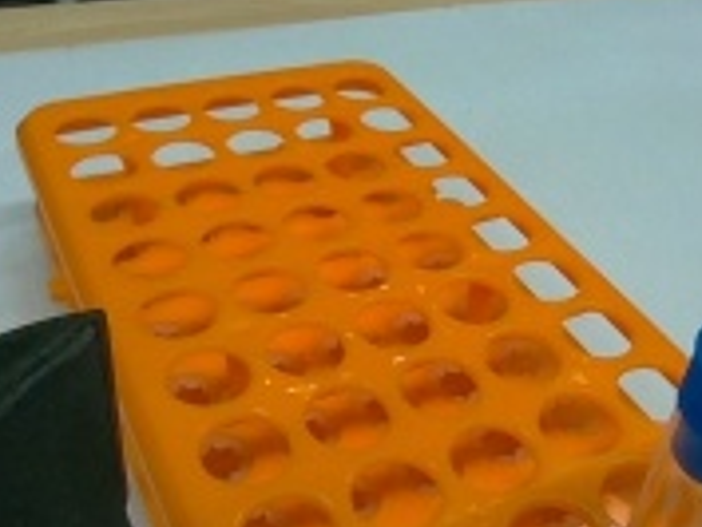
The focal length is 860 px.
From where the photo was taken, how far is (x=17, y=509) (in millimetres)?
73

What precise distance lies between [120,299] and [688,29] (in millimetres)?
404

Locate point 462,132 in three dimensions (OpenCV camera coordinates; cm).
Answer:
(5.0, -5.7, 38.1)

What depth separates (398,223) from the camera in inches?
9.55

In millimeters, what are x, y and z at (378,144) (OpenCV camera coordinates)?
(9, -37, 273)

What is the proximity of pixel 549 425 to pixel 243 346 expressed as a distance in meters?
0.071

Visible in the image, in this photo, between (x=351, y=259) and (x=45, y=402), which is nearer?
(x=45, y=402)

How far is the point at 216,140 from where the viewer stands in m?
0.270

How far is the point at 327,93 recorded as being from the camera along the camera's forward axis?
299mm

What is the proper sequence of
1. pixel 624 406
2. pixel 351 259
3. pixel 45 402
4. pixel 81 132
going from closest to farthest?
1. pixel 45 402
2. pixel 624 406
3. pixel 351 259
4. pixel 81 132

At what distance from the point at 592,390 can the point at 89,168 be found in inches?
7.38

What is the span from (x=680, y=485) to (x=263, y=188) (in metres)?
0.167

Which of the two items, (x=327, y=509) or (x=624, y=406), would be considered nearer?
(x=327, y=509)

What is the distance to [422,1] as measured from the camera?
540mm

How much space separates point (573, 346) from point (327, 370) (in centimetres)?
6.0

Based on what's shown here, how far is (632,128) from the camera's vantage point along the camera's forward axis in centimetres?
39.3

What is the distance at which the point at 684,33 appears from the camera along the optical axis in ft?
1.599

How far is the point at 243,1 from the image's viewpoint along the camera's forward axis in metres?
0.523

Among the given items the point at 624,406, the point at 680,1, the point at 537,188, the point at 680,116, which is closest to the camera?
the point at 624,406

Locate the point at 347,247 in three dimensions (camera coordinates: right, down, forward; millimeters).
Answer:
(0, -4, 231)

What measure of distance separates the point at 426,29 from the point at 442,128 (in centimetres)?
19.6

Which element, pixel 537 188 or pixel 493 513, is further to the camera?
pixel 537 188

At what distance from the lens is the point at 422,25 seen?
0.465m
